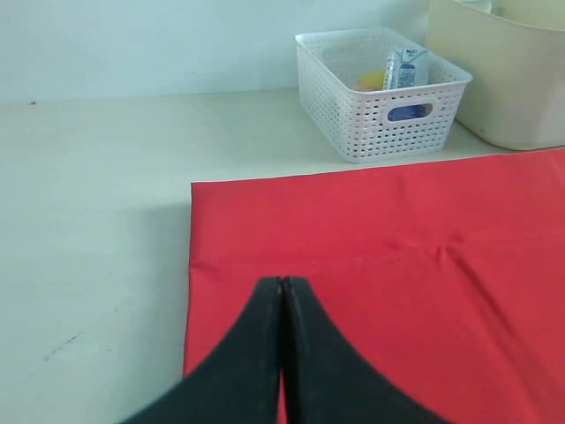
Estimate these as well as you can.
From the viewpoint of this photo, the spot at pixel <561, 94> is 467 millimetres away.
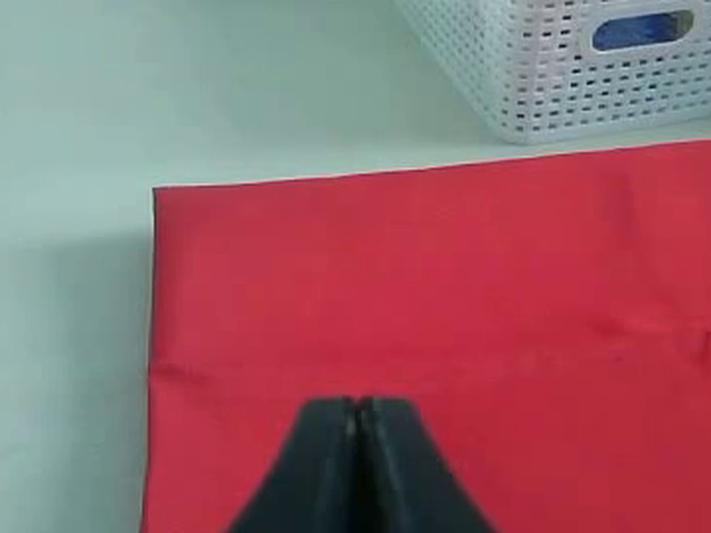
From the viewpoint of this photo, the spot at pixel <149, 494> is 311 millimetres away.
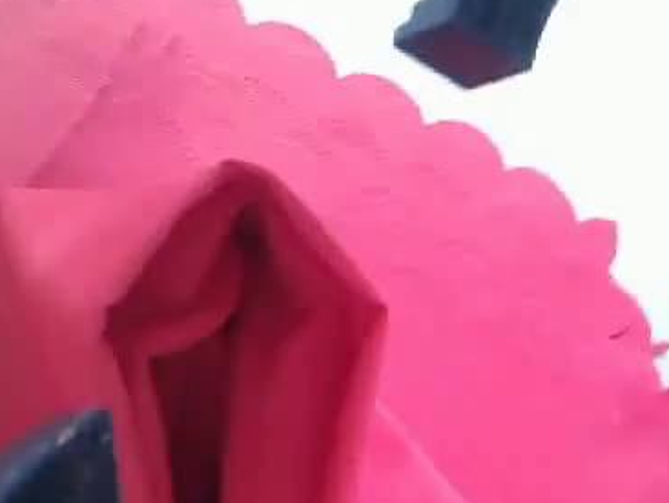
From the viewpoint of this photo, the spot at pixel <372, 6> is 343 millimetres away.
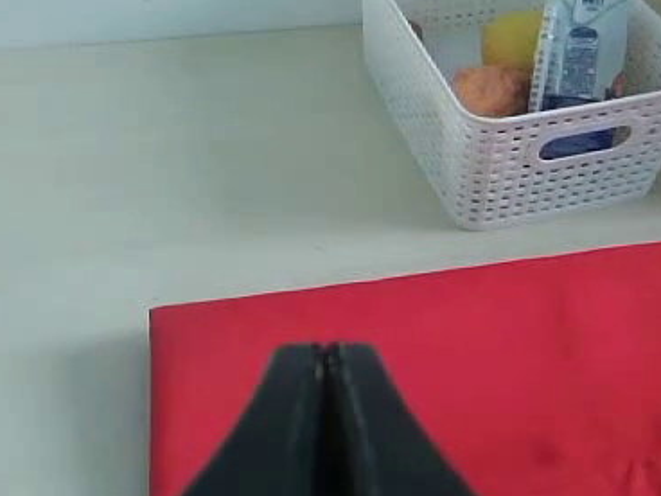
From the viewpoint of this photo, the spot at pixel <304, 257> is 495 millimetres away.
